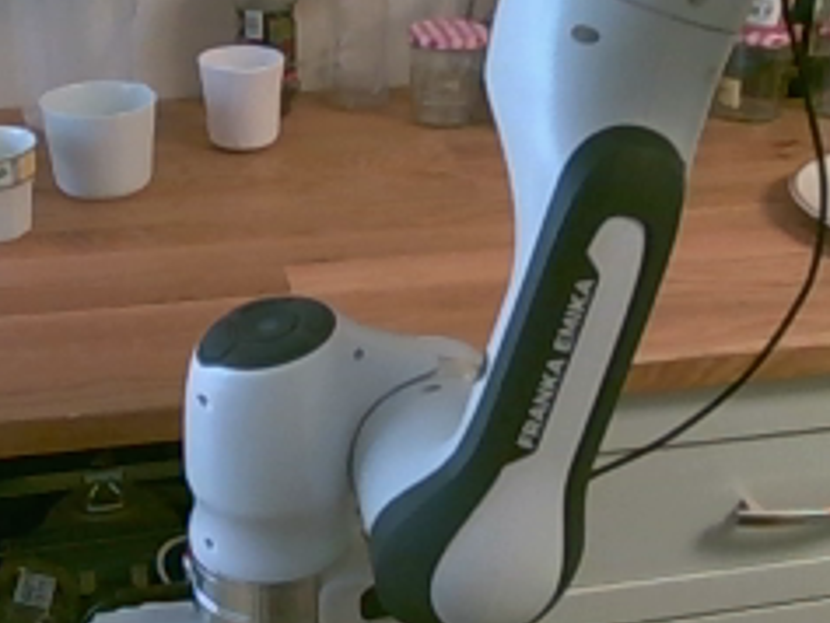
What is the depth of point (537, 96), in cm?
60.5
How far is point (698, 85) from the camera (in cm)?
60.5
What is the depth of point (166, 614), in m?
0.763
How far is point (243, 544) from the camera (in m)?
0.714
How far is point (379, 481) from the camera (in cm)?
66.5
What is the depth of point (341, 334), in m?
0.691
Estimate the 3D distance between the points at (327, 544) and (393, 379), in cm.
9.5
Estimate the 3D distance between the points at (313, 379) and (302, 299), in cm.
5.6
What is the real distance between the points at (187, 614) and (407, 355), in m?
0.193
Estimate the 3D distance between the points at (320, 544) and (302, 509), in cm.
3.1
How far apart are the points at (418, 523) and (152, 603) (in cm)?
20.2
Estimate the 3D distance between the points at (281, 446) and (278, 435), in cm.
0.6
